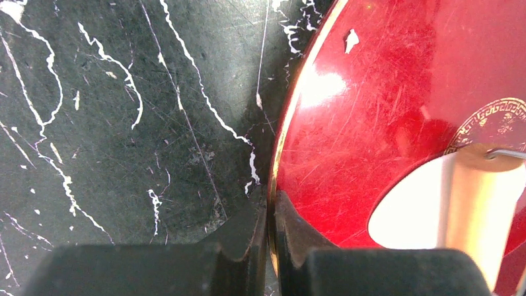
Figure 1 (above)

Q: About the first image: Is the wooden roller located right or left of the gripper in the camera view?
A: right
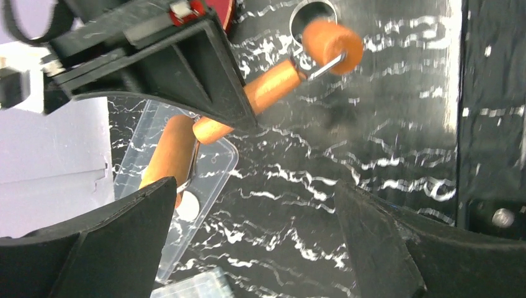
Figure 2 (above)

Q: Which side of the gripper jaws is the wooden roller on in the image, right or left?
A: left
